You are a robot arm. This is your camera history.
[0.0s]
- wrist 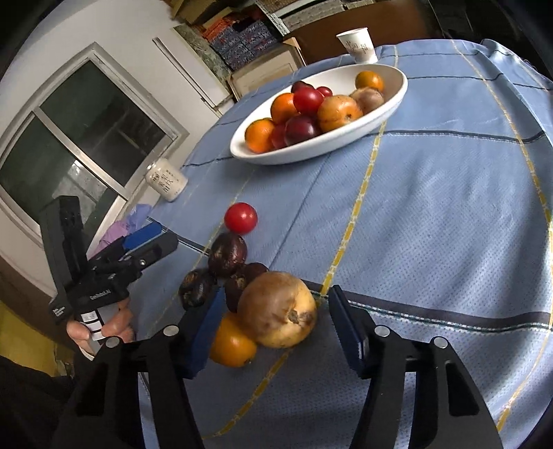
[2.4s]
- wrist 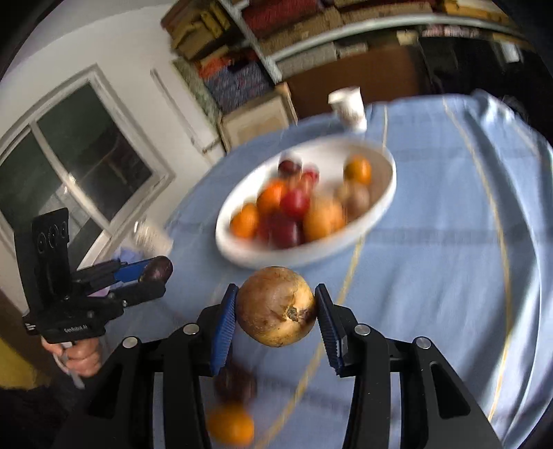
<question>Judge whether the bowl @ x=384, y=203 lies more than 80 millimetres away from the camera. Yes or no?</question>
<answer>Yes.</answer>
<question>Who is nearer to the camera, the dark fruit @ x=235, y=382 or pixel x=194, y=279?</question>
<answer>The dark fruit @ x=235, y=382.</answer>
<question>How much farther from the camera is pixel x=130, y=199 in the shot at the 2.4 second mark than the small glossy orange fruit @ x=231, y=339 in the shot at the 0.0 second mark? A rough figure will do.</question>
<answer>1056 millimetres.</answer>
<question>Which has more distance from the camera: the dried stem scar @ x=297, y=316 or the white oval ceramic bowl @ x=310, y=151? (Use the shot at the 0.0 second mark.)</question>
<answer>The white oval ceramic bowl.</answer>
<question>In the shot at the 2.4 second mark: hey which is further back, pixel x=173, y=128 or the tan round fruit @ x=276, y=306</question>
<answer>Pixel x=173, y=128.</answer>
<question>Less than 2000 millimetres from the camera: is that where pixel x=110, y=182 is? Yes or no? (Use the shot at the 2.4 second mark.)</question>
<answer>Yes.</answer>
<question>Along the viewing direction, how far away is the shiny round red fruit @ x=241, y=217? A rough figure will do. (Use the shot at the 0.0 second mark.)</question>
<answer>Approximately 192 millimetres.</answer>
